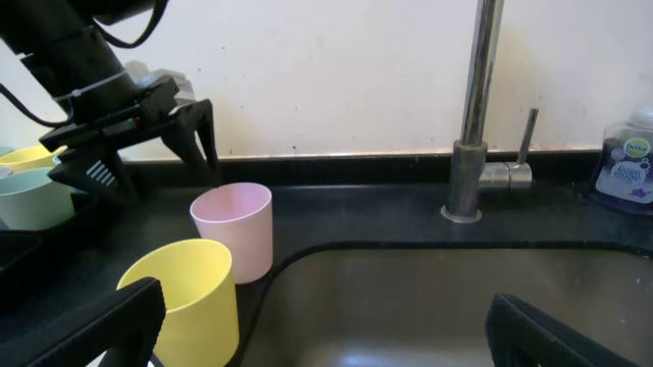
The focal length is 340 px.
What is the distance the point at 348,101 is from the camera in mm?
480

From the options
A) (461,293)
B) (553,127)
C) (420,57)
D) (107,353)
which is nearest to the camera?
(107,353)

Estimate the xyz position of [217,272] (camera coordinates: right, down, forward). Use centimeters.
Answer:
(-8.5, 6.9, 26.6)

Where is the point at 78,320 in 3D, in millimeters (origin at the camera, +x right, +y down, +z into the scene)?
(-52, 28, 69)

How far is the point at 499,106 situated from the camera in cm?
47.7

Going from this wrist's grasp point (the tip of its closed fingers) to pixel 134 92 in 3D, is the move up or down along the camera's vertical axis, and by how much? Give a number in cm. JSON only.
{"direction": "up", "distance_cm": 11.3}

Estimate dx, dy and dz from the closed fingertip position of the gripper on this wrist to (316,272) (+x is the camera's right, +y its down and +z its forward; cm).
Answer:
(-1.0, 6.7, 29.9)

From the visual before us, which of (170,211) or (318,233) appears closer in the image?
(318,233)

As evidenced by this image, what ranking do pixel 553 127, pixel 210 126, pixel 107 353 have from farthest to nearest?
pixel 553 127 > pixel 210 126 > pixel 107 353

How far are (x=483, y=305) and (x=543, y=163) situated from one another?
0.234 metres

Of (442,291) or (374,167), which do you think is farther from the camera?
(374,167)

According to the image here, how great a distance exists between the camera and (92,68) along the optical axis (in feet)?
0.812

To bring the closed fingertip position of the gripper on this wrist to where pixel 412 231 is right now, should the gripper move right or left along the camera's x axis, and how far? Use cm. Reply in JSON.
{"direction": "right", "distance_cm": 10.6}

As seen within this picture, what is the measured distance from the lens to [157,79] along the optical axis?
31.5 cm

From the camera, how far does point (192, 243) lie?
0.874ft

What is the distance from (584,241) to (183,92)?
1.543ft

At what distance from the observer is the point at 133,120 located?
257 millimetres

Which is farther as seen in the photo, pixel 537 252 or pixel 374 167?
pixel 374 167

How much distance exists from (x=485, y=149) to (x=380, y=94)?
6.51 inches

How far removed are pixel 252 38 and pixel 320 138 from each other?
167 millimetres

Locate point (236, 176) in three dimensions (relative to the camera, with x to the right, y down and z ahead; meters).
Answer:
(-0.139, -0.016, 0.525)

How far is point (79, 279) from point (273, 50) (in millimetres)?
365

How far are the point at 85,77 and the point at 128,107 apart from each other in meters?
0.033

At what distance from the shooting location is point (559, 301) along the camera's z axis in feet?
1.312

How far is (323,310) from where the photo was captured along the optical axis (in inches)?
16.18

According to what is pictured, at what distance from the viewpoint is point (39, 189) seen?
1.254 ft

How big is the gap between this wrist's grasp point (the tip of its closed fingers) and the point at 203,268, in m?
0.202
